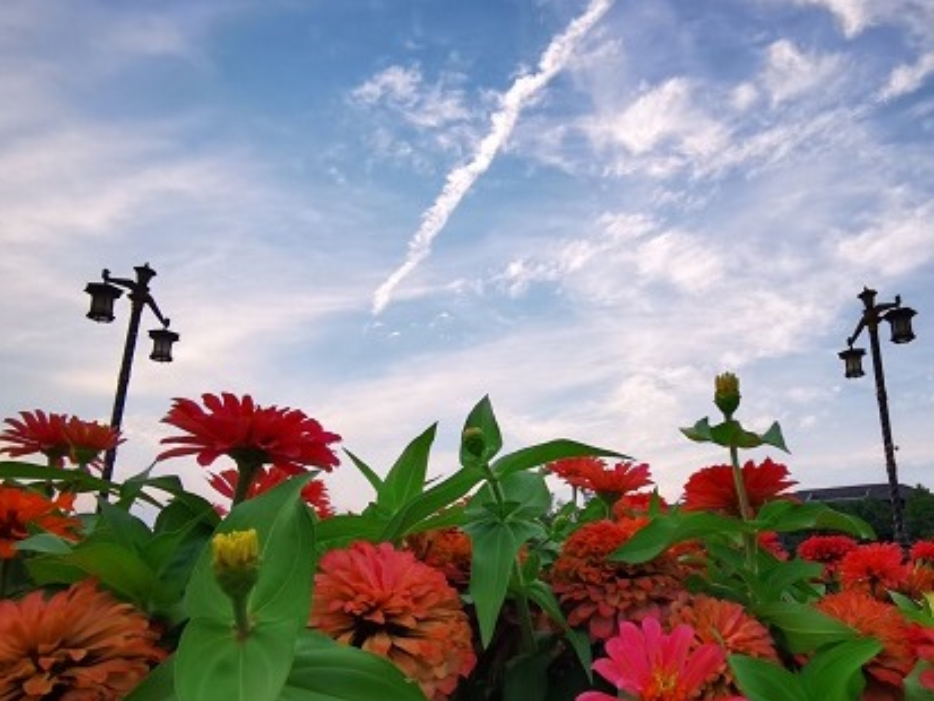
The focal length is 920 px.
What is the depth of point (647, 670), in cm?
40.1
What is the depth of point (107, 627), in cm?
39.0
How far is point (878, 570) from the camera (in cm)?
73.3
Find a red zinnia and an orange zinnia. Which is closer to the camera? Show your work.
Red zinnia: at (247, 435), depth ~ 49.6 cm
Orange zinnia: at (396, 616), depth ~ 40.8 cm
Compare the depths: 40.8 < 49.6
Closer to the camera: orange zinnia
